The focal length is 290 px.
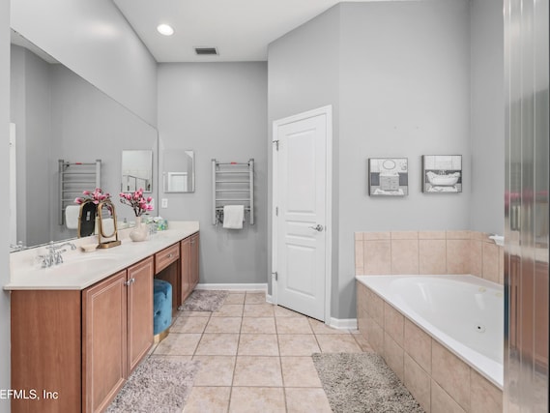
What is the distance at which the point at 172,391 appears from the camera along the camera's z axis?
1.70 metres

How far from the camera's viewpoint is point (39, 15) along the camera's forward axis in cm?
167

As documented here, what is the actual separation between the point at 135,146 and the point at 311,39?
6.90ft

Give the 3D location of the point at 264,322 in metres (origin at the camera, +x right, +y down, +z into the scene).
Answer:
(-0.11, 1.10, 2.71)

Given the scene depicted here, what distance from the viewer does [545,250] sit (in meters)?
0.45

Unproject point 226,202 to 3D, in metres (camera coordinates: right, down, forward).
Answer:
(-0.62, -0.05, 3.63)

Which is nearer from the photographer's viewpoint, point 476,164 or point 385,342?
point 385,342

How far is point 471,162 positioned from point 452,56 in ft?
3.19

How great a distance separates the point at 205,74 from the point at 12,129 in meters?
2.57

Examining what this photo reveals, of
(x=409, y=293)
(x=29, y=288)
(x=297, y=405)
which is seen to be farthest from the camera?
(x=409, y=293)

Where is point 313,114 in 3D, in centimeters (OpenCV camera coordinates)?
(37, -89, 278)

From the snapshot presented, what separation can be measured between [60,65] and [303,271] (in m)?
2.58

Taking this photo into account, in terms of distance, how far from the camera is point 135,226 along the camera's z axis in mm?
2707

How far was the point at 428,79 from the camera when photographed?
2650mm

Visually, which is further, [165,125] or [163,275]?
[165,125]

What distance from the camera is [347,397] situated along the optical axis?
66.9 inches

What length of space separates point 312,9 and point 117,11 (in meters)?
1.82

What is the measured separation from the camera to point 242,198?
3.63 m

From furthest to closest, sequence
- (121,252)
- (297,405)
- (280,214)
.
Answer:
(280,214), (121,252), (297,405)

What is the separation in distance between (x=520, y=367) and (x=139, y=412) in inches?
69.8

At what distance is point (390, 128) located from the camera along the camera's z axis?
8.65 ft

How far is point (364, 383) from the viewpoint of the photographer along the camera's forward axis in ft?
5.98

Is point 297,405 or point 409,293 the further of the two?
point 409,293
